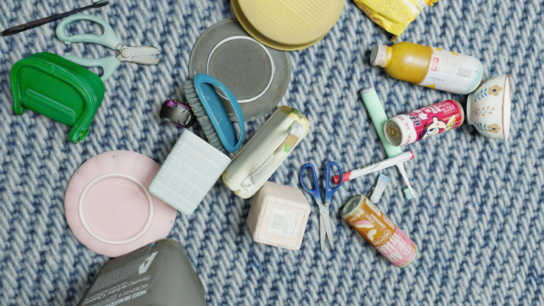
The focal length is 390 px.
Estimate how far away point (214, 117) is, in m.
0.618
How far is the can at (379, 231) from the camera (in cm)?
70.9
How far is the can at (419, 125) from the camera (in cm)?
68.2
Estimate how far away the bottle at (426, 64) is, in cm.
67.9
